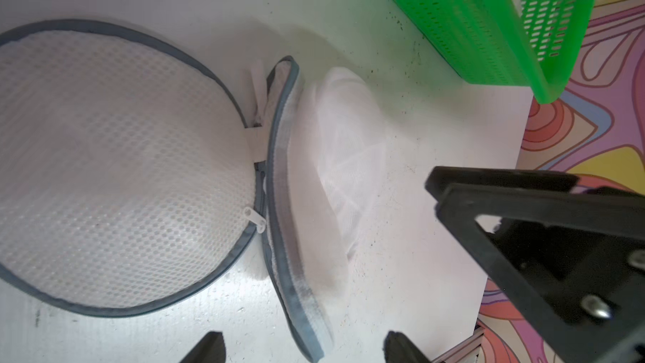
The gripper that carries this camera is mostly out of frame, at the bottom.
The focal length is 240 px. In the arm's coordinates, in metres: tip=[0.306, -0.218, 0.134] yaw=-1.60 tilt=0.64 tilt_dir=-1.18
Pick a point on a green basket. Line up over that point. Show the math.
Green basket: pixel (527, 40)
Spot straight below the gripper: (223, 254)
Error right in the image ≈ 0.243 m
Error up in the image ≈ 0.157 m
Image right, in the arm's axes = (cos(yaw), sin(yaw)) = (cos(-1.60), sin(-1.60)) = (-0.029, -1.000)
Image up, in the arm's axes = (-sin(yaw), cos(yaw)) = (1.000, -0.029)
Move = error right · image right + error up · image up = 0.243 · (-0.029, -1.000) + 0.157 · (1.000, -0.029) = (0.150, -0.248) m
Goal = tip + move = (0.306, -0.218) + (0.150, -0.248) = (0.456, -0.466) m
Length of the move = √(0.150² + (-0.248)²) = 0.290 m
Lined up before the move (within 0.02 m)? 0.290 ≥ 0.02, so no
